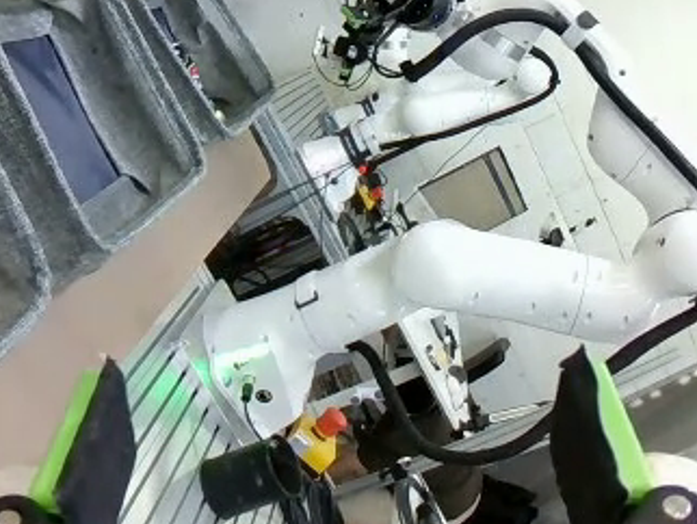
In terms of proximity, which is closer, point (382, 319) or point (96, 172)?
point (96, 172)

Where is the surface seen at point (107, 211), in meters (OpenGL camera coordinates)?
(-0.211, 0.042, -0.664)

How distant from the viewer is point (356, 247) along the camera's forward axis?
231.2 centimetres

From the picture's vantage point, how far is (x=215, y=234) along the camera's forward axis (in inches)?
35.67

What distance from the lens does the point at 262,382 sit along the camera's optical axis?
3.509 feet

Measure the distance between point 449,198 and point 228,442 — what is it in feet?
7.036

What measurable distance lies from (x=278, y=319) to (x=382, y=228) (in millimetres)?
1637

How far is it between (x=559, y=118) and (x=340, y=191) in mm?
1627

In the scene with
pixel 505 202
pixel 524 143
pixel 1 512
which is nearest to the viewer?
pixel 1 512

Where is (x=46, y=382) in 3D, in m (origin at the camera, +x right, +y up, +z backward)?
(-0.204, -0.085, -0.506)

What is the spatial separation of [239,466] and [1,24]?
58.2cm

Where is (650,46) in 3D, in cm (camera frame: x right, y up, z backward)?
(144.7, 98.7, -344.3)

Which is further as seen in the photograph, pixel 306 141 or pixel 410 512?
pixel 306 141

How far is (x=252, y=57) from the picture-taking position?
3.490ft

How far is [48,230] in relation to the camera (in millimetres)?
486

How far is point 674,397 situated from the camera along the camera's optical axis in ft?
12.784

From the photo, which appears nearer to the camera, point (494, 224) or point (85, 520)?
point (85, 520)

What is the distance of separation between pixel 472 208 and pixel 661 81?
1.264m

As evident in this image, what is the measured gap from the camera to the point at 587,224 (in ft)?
11.772

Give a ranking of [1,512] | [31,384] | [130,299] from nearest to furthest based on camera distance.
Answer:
[1,512] → [31,384] → [130,299]

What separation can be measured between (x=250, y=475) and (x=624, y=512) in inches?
34.10

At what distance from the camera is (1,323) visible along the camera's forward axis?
0.406 m

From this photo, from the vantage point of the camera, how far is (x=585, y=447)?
0.127 meters
